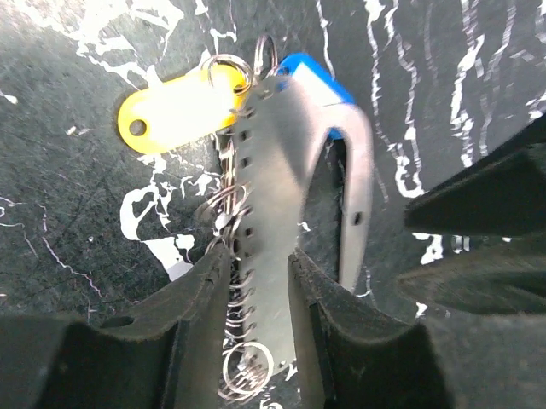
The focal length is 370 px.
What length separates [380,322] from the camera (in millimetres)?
72

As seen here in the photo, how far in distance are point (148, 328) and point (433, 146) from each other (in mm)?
201

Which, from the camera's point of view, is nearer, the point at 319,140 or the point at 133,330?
the point at 133,330

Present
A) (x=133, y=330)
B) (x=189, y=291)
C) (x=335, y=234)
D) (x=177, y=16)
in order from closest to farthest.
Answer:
1. (x=133, y=330)
2. (x=189, y=291)
3. (x=177, y=16)
4. (x=335, y=234)

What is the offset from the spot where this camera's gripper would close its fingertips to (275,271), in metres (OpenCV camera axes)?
(0.007, 0.012, 0.024)

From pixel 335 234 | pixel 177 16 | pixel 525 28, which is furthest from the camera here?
pixel 525 28

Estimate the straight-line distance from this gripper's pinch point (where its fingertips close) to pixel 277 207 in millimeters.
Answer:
26

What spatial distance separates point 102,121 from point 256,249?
3.23 inches

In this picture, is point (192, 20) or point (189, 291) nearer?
point (189, 291)

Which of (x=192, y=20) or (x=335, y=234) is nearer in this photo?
(x=192, y=20)

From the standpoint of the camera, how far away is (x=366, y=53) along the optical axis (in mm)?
172

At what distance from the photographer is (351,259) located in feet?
0.676

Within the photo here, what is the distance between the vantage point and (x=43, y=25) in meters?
0.105

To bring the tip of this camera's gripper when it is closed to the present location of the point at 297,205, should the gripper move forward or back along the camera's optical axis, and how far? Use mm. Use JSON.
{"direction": "forward", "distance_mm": 21}

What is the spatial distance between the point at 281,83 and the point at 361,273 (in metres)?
0.123

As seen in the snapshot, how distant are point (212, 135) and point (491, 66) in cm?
18.6

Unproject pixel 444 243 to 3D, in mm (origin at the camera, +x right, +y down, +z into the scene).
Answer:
(120, 27, 260)

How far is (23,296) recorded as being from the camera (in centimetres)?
12.4

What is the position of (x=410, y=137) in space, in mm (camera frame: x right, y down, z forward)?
(76, -37, 206)

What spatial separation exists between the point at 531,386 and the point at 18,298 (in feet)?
0.473

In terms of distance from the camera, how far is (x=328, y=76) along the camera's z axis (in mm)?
161

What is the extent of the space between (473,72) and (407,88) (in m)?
0.058

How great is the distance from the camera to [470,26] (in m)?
0.205

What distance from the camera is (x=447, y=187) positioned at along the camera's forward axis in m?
0.145

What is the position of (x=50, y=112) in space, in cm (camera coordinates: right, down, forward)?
(-6.9, -2.9, 11.2)

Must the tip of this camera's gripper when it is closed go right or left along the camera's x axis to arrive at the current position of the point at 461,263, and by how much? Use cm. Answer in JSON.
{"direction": "right", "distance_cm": 6.6}

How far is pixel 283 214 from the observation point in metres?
0.167
